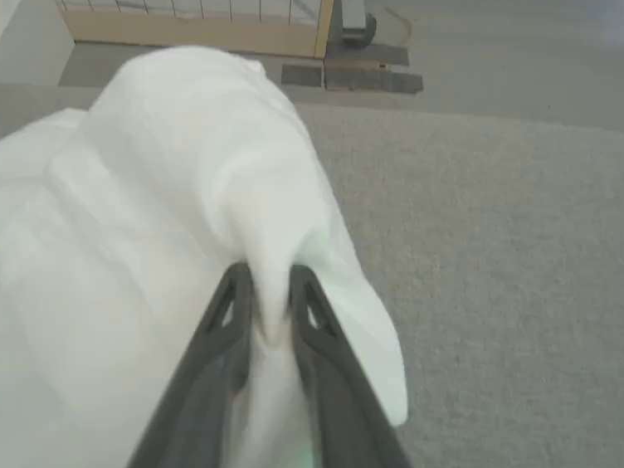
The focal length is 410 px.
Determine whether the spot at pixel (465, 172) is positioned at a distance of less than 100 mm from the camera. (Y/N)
N
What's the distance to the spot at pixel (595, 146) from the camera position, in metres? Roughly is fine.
About 0.26 m from the camera.
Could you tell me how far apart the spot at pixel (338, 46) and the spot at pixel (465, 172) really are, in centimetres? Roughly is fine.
They're about 64 cm apart.
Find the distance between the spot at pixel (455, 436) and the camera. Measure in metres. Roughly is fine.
Somewhere near 0.16 m.
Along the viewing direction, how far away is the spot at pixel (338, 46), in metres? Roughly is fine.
Roughly 0.78 m from the viewpoint.
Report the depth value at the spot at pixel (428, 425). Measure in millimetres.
The spot at pixel (428, 425) sits about 161 mm away.
